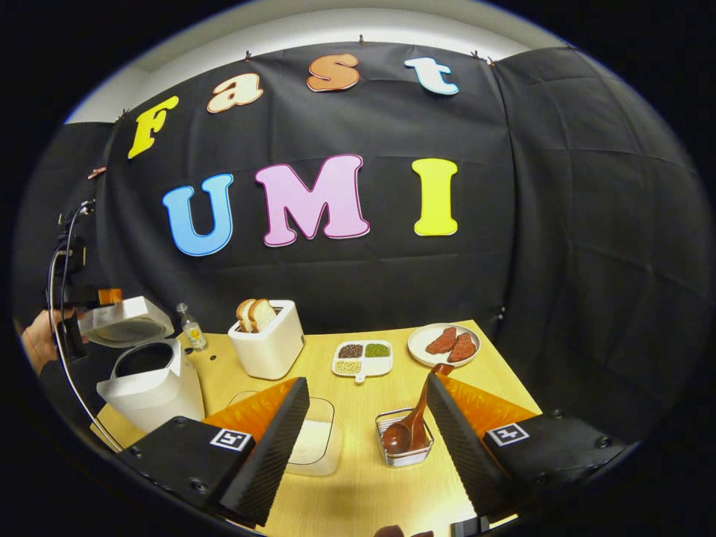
The camera depth at the surface at (169, 357) is 0.377 m.
The camera depth at the surface at (492, 426) is 0.067 m.
The camera depth at the surface at (285, 174) is 0.707 m.
The camera depth at the surface at (414, 359) is 0.562 m.
The camera depth at the surface at (497, 308) is 0.875 m.
